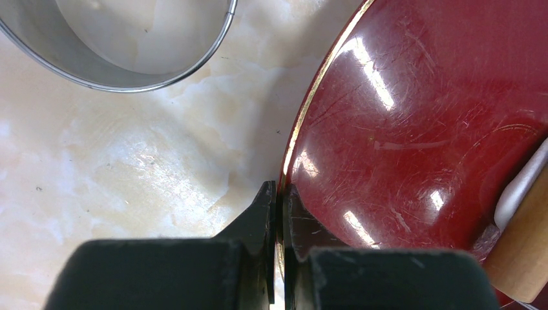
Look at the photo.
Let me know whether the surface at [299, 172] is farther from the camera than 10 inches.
Nope.
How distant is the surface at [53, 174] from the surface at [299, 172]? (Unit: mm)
117
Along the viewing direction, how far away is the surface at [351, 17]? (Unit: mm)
124
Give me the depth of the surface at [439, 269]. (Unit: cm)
3.2
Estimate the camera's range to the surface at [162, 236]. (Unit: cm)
15.3
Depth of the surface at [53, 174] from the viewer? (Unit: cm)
12.9
